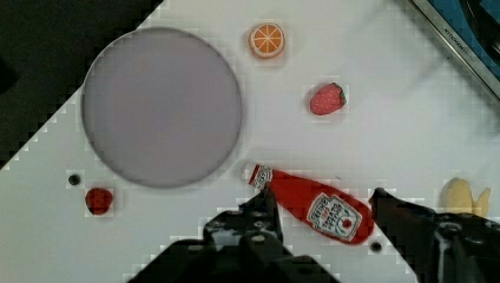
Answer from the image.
Need to know how long the Ketchup @ column 335, row 215 is before moving on. Give it in centimetres.

Approximately 21.1 cm

Does the Ketchup @ column 335, row 215 fit in 4 cm of space side to side? (Y/N)

N

If I'm looking through this camera, how far away is the Ketchup @ column 335, row 215, in centimetres?

Approximately 54.0 cm

